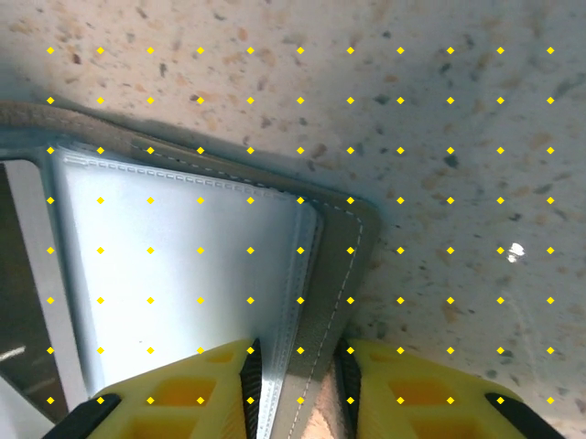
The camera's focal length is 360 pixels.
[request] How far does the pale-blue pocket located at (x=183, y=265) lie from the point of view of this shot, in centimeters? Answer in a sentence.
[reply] The camera is separated from the pale-blue pocket located at (x=183, y=265) by 8.9 centimeters.
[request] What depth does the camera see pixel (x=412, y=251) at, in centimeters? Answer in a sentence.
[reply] Pixel (x=412, y=251) is at a depth of 7.8 centimeters.
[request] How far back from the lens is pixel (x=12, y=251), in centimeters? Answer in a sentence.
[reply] Pixel (x=12, y=251) appears at a camera distance of 9.1 centimeters.
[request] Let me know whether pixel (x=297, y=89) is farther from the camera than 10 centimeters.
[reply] Nope
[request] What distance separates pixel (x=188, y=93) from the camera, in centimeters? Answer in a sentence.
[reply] Pixel (x=188, y=93) has a depth from the camera of 7.7 centimeters.
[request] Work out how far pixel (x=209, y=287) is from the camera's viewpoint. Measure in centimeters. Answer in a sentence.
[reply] The z-distance from the camera to pixel (x=209, y=287) is 8.9 centimeters.
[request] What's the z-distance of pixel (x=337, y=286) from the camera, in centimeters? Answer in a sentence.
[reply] The range from the camera to pixel (x=337, y=286) is 8.3 centimeters.
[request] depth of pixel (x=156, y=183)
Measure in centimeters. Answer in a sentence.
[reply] The camera's distance to pixel (x=156, y=183) comes out to 8.2 centimeters.
